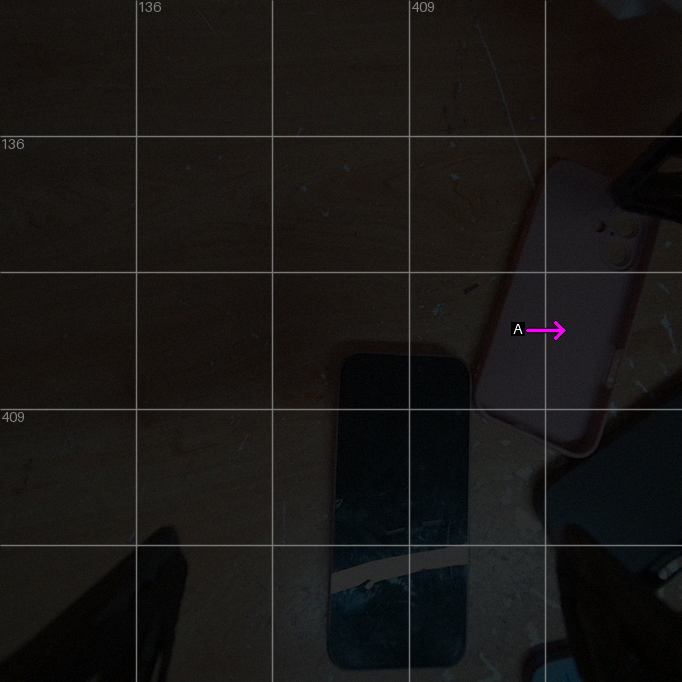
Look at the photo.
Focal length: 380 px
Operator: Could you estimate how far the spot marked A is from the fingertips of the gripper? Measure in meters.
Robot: ~0.183 m.
